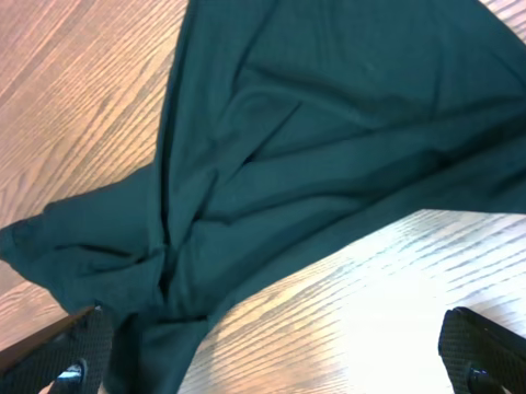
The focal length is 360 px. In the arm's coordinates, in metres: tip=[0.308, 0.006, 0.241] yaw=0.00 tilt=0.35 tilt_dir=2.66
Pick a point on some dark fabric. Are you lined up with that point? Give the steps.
Dark fabric: pixel (359, 113)
Where the gripper would land: (359, 165)
Offset right in the image ≈ -0.003 m
Offset up in the image ≈ 0.046 m
Image right, in the arm's axes = (cos(yaw), sin(yaw)) = (cos(0.00), sin(0.00)) = (1.000, 0.000)
Image up, in the arm's axes = (-sin(yaw), cos(yaw)) = (0.000, 1.000)
Move = offset right × image right + offset up × image up = -0.003 × (1.000, 0.000) + 0.046 × (0.000, 1.000) = (-0.003, 0.046) m
Target = tip + move = (0.308, 0.006) + (-0.003, 0.046) = (0.305, 0.052) m
Length of the move = √((-0.003)² + 0.046²) = 0.046 m
Lined up (within 0.02 m)? 0.046 ≥ 0.02, so no
